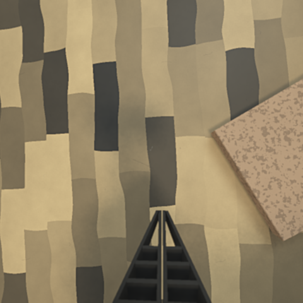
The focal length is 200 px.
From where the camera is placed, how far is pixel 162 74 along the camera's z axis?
24.4 centimetres

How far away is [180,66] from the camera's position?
24.2cm

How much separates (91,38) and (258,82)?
20.8cm

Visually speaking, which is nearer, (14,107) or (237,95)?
(237,95)

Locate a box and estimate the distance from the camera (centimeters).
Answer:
[297,150], 20.3 centimeters

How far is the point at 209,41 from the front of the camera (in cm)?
23.9

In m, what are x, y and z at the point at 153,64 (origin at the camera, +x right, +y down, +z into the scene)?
(0.002, -0.105, 0.246)

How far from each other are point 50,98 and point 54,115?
0.024 meters

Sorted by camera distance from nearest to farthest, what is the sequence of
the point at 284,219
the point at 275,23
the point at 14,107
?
the point at 284,219, the point at 275,23, the point at 14,107

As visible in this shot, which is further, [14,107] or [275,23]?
[14,107]

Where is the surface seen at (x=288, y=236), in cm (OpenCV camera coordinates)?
(13.4, 8.3, 20.2)

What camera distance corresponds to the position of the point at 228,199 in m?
0.231

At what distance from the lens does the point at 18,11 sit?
268 mm

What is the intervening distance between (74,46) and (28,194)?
197 millimetres

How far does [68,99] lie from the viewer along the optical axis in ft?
0.841

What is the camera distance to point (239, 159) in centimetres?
20.9

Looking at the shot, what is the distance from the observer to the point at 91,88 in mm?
253

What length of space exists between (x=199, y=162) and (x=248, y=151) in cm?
5.3
